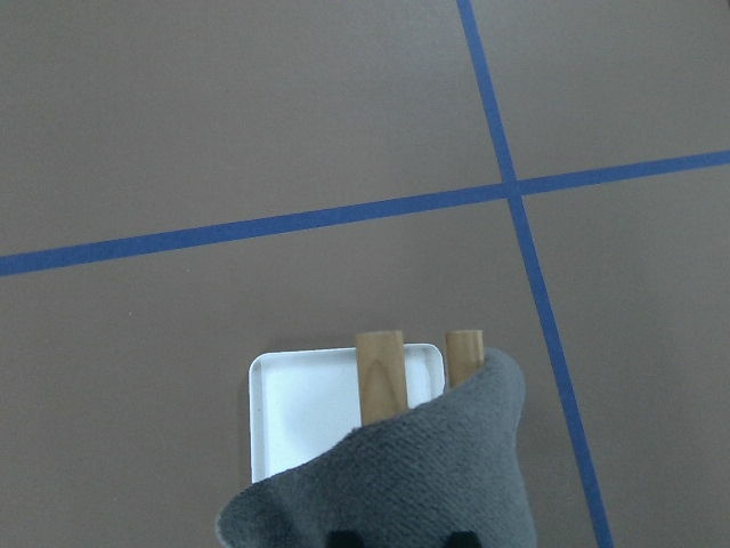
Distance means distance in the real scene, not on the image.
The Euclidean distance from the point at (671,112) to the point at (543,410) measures 9.2 inches.
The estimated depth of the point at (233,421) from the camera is 10.7 inches.
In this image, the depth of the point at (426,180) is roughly 12.6 inches.
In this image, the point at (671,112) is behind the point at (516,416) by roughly 7.6 inches.
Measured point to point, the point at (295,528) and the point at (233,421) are 4.2 inches apart.
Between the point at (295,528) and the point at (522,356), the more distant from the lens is the point at (522,356).
